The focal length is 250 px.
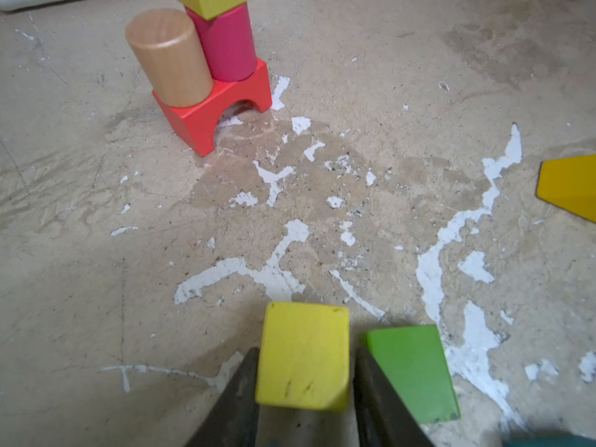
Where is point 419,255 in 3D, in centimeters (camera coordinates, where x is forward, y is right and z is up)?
(12.7, 6.3, -1.5)

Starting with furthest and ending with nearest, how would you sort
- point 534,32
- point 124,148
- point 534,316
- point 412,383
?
point 534,32
point 124,148
point 534,316
point 412,383

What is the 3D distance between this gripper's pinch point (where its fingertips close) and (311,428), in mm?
26

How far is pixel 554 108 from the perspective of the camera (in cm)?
16.9

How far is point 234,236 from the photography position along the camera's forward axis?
0.134m

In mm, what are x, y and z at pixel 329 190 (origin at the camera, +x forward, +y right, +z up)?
(145, 19, 18)

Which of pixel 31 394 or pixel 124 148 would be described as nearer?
pixel 31 394

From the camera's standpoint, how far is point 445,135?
16.0cm

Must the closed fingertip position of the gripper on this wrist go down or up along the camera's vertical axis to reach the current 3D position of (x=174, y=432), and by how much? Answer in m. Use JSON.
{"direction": "down", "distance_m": 0.026}

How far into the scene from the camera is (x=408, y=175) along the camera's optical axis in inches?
5.83

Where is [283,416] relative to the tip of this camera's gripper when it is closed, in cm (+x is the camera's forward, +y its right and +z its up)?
(0.7, -0.9, -2.2)

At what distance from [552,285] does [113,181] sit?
242 mm

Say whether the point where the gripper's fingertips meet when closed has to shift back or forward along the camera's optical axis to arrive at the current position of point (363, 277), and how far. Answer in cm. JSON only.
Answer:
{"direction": "forward", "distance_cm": 2.9}

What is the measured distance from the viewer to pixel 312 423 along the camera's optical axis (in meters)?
0.100

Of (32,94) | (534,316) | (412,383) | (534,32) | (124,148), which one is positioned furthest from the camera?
(534,32)

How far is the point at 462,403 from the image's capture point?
0.330 feet

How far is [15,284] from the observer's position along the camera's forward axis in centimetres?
12.7

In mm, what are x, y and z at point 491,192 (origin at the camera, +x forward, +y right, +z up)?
(142, 113, 17)

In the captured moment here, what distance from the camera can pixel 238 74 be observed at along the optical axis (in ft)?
0.460

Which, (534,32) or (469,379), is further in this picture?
(534,32)

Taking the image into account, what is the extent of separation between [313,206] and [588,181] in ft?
0.480

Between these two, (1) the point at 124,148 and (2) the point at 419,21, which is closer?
(1) the point at 124,148

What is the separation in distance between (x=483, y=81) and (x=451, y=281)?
6.06 inches

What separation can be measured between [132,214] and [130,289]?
0.132ft

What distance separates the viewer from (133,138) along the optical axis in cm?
16.5

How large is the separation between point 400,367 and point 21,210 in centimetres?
20.6

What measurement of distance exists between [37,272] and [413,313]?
7.24 inches
